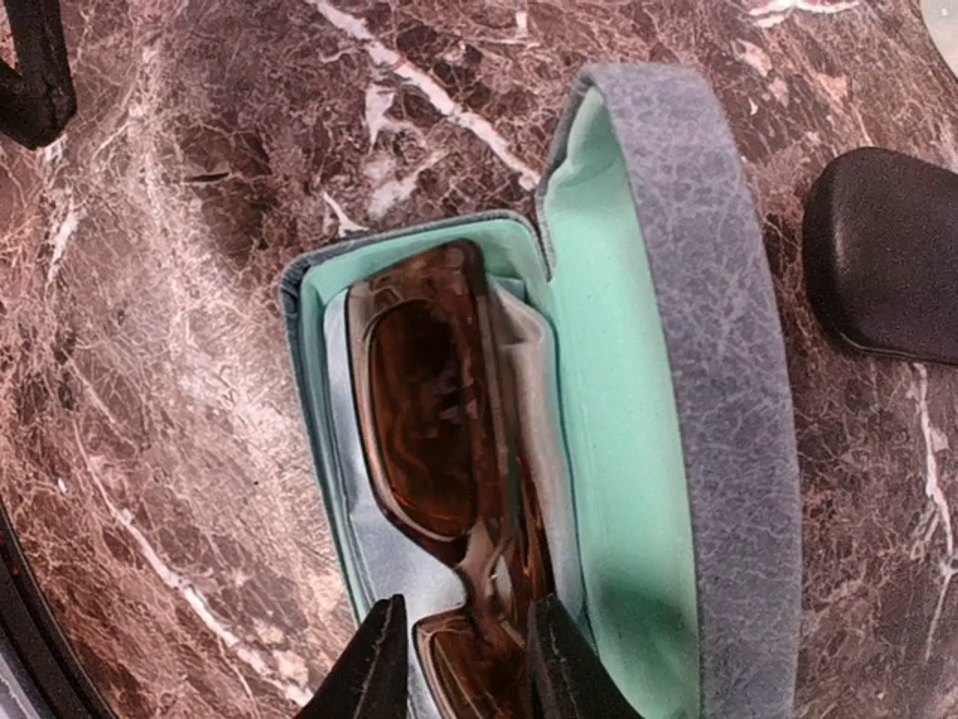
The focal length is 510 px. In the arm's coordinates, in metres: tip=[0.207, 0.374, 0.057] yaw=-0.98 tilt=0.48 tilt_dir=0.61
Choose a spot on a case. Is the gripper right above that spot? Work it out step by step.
Case: at (686, 445)
Where the gripper would land: (467, 592)
Gap right in the picture ≈ 0.025 m
Gap up in the picture ≈ 0.041 m
Picture right, in the arm's axes = (cos(yaw), sin(yaw)) = (cos(-0.98), sin(-0.98)) = (0.557, -0.830)
Picture up, in the arm's axes = (-sin(yaw), cos(yaw)) = (0.830, 0.557)
Move = gap right · picture right + gap up · picture up = 0.025 · (0.557, -0.830) + 0.041 · (0.830, 0.557) = (0.048, 0.002) m
Goal = tip + move = (0.207, 0.374) + (0.048, 0.002) = (0.255, 0.376) m
Distance to move = √(0.048² + 0.002²) = 0.048 m
Lined up (within 0.02 m)? 0.048 ≥ 0.02, so no
